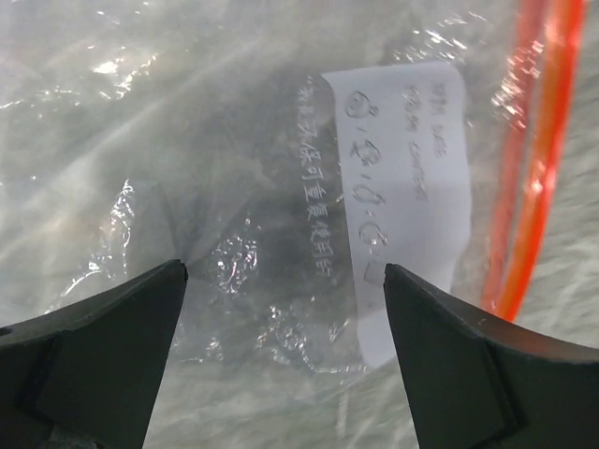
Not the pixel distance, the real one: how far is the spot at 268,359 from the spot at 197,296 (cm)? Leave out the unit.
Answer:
5.0
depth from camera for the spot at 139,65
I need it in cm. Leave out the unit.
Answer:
12.8
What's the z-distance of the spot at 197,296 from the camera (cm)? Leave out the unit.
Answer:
16.2
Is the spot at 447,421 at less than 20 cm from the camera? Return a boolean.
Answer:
true
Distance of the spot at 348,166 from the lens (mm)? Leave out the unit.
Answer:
157
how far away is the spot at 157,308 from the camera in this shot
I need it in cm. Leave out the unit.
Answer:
12.1
